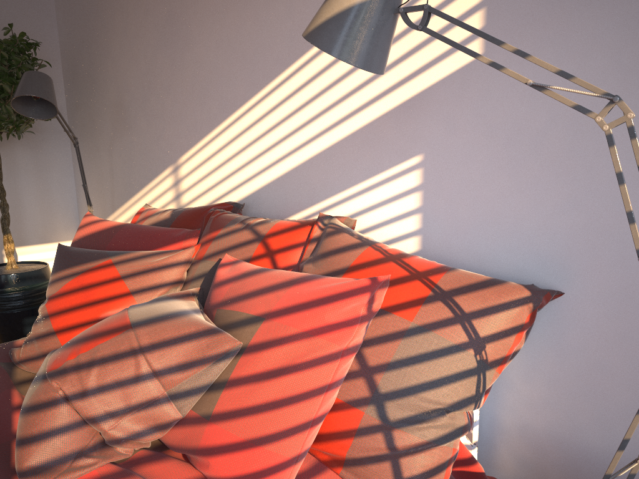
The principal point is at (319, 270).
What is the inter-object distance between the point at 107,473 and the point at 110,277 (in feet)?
2.82

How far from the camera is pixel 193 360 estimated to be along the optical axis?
1338 mm

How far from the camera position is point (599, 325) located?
1402mm

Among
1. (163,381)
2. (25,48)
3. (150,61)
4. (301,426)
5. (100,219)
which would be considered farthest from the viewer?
(25,48)

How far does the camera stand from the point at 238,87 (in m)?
2.36

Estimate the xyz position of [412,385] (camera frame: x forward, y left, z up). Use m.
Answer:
(1.34, -0.23, -0.28)

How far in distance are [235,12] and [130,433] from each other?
5.75ft

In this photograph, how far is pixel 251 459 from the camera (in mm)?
1215

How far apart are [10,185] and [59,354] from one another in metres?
2.77

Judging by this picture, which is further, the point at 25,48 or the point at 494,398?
the point at 25,48

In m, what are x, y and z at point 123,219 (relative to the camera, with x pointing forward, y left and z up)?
(3.46, 1.23, 0.32)

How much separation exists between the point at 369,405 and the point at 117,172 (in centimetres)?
265

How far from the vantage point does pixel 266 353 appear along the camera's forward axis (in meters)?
1.30

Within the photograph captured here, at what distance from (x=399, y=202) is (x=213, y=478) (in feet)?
3.37

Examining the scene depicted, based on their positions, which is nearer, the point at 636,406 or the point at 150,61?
the point at 636,406

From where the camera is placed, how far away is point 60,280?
2.03 metres

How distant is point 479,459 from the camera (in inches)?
68.7

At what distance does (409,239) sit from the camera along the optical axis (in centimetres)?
181

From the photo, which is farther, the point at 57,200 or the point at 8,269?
the point at 57,200

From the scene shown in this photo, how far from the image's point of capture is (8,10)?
3548 mm

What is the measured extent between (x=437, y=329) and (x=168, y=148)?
2018 mm

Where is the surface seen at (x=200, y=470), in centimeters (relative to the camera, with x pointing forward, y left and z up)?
(128, 28, -46)

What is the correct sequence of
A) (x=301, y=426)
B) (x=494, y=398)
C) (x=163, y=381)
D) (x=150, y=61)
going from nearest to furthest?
(x=301, y=426) < (x=163, y=381) < (x=494, y=398) < (x=150, y=61)
